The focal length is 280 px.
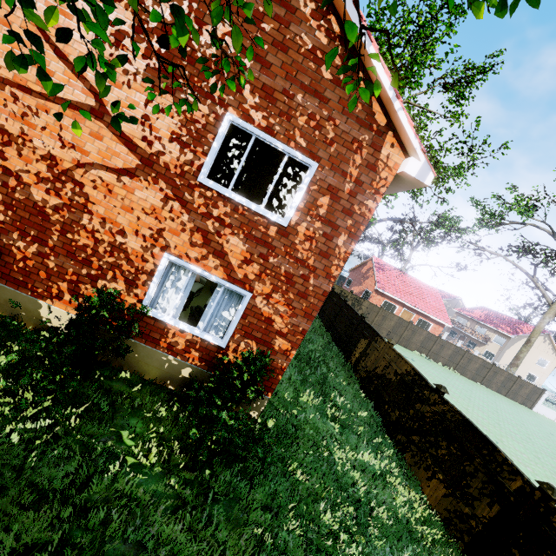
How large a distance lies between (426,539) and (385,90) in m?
9.11

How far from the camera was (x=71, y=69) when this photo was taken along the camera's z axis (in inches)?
198

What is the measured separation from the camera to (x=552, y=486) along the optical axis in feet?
16.4

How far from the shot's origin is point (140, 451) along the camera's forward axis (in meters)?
4.58

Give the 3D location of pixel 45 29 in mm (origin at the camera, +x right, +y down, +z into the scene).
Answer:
(-1515, -1623, 1812)

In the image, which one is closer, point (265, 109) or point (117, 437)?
point (117, 437)

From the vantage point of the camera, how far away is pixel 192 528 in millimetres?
3998

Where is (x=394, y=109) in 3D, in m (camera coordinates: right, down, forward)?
(2.20, -3.16, 5.22)

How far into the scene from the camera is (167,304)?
20.2 ft

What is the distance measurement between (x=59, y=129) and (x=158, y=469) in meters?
6.27

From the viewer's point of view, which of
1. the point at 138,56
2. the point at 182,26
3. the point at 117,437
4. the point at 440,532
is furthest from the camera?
the point at 440,532

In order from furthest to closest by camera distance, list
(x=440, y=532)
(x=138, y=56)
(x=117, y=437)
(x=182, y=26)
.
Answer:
1. (x=440, y=532)
2. (x=138, y=56)
3. (x=117, y=437)
4. (x=182, y=26)

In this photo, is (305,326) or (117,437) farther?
(305,326)

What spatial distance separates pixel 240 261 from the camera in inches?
233

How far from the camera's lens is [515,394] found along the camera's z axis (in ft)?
92.6

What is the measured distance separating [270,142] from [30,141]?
4509 mm

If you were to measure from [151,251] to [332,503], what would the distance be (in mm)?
6092

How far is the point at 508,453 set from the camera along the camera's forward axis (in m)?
13.3

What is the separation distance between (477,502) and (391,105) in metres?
8.38

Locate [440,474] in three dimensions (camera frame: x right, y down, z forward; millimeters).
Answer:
(4041, 4908, 6934)

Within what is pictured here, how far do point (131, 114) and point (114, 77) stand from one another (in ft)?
12.0

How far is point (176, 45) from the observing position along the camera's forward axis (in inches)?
97.6

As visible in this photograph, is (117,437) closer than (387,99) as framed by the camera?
Yes
